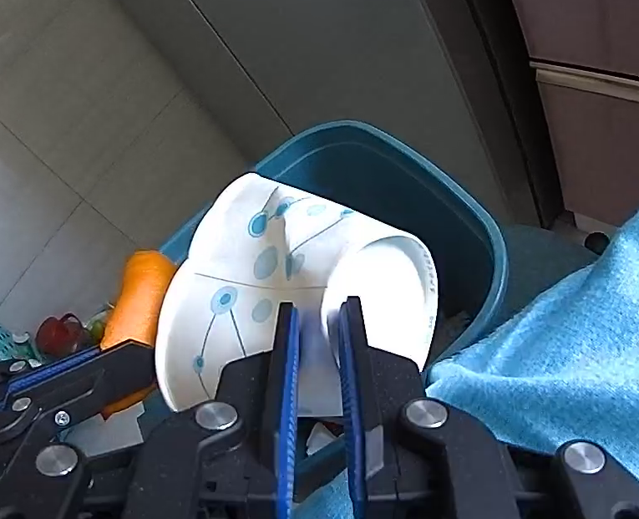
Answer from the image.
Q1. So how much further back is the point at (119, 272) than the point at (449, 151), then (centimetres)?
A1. 64.3

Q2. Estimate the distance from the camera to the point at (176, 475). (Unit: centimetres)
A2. 7.0

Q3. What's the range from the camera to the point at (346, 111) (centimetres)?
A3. 83.0

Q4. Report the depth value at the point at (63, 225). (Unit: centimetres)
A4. 122.0

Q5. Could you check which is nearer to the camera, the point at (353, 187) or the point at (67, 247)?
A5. point at (353, 187)

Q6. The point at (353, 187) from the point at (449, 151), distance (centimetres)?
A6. 44.6

